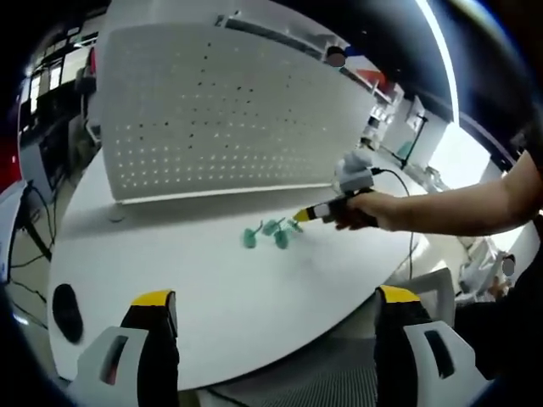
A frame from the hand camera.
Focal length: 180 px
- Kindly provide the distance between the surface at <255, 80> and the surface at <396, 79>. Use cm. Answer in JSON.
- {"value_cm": 515.7}
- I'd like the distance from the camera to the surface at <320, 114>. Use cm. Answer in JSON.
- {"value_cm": 41.0}
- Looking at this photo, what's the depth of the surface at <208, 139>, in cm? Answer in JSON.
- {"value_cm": 33.0}
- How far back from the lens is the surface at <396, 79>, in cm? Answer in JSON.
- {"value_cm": 293.1}
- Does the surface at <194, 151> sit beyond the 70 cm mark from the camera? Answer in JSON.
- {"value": false}
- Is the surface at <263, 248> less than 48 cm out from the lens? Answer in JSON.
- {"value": true}
